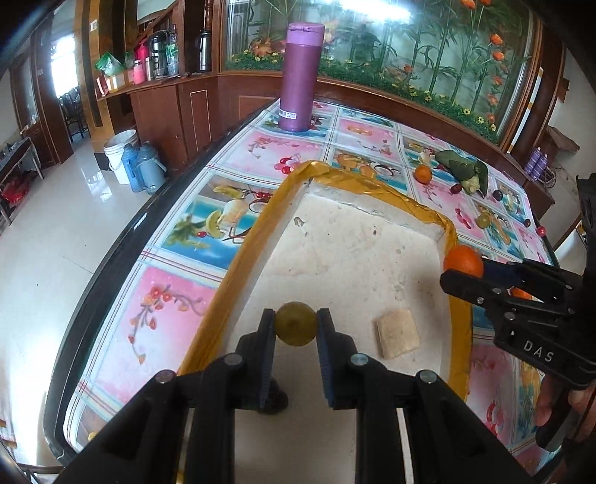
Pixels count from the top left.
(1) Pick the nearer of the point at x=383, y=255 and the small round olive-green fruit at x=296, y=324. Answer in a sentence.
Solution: Of the point at x=383, y=255 and the small round olive-green fruit at x=296, y=324, the lower depth value goes to the small round olive-green fruit at x=296, y=324.
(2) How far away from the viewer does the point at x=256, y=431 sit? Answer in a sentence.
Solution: In camera coordinates, the point at x=256, y=431 has a depth of 0.121 metres.
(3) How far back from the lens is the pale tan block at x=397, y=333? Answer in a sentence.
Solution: Judging by eye, the pale tan block at x=397, y=333 is 0.149 metres from the camera.
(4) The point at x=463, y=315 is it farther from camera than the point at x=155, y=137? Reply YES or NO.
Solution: NO.
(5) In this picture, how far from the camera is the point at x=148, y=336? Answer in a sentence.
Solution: The point at x=148, y=336 appears at a camera distance of 0.151 metres.
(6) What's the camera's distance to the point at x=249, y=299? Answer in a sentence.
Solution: The distance from the camera to the point at x=249, y=299 is 0.180 metres.
